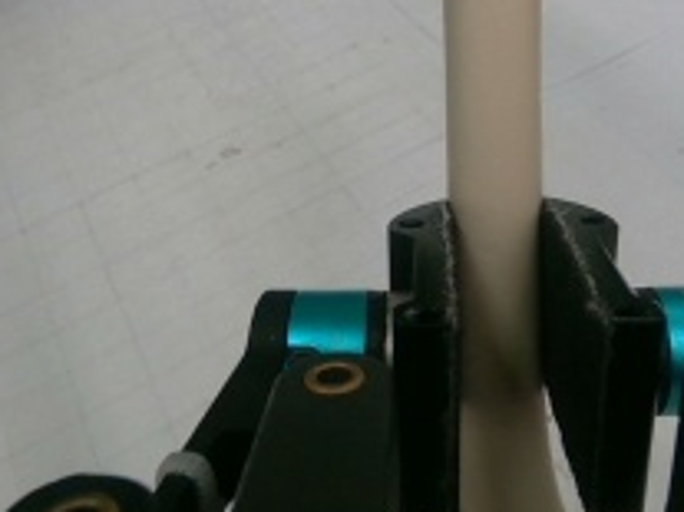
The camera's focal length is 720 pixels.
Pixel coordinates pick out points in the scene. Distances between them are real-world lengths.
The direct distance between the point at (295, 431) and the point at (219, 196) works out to 24.5 centimetres.
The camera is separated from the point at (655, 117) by 28.3 centimetres.
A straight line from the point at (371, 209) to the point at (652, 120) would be 12.2 centimetres long.
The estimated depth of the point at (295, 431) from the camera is 6.1 centimetres.
